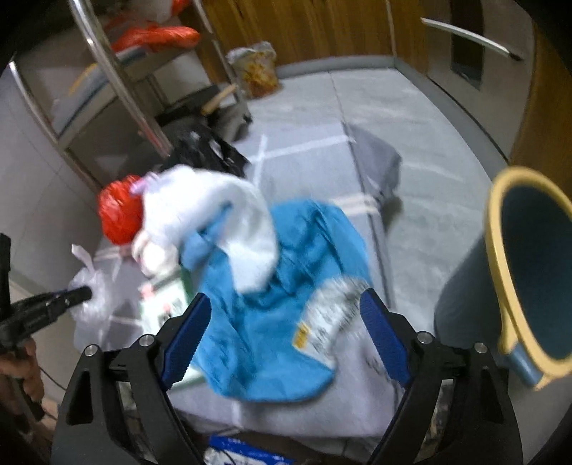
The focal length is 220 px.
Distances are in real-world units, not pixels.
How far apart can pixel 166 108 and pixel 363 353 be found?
44.98 inches

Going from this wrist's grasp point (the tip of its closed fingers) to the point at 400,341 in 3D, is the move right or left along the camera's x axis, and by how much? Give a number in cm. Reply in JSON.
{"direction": "right", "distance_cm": 4.0}

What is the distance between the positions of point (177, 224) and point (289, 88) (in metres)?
1.196

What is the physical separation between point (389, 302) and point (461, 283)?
178 millimetres

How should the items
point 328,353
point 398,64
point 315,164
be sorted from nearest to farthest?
point 328,353, point 315,164, point 398,64

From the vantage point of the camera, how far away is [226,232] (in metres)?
0.205

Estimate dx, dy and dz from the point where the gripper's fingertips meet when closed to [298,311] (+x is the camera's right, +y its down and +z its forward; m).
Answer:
(0.008, 0.019, 0.029)

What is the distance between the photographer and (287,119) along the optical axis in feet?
2.709

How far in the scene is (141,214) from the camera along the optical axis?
0.271 metres

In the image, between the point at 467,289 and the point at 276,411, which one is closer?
the point at 276,411

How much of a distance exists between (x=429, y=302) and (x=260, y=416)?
36.7 centimetres

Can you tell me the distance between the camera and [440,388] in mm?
42

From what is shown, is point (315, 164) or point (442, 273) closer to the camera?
point (315, 164)

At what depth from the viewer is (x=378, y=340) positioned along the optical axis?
0.269 feet

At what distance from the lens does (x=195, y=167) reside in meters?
0.245

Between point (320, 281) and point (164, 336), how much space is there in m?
0.112

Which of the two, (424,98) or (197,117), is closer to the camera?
(197,117)

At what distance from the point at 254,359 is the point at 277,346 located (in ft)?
0.067

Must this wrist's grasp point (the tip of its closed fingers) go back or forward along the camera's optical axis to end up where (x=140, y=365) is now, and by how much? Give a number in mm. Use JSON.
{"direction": "back", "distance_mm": 78}

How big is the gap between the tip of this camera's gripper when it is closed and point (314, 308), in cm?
2.8

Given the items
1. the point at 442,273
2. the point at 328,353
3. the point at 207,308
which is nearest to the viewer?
the point at 207,308

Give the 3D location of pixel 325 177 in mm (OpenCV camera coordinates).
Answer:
(49, -73, 262)

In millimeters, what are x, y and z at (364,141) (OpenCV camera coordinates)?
(135, -163, 339)

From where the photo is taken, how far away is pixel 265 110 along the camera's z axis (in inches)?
36.69

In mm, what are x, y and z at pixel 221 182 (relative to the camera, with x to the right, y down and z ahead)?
(-55, -45, 176)

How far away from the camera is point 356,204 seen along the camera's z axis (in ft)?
0.750

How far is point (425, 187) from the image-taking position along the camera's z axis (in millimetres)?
486
